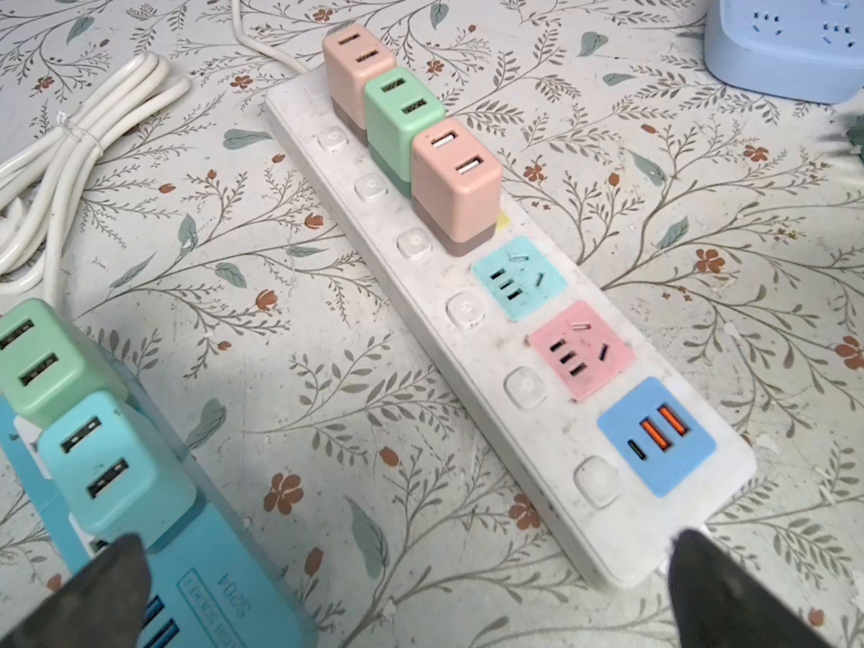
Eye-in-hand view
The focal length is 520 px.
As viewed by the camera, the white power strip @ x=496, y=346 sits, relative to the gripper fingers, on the right.
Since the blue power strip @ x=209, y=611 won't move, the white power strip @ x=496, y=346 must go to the left in the image to meet it.
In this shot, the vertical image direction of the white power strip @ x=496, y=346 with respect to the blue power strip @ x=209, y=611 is up.
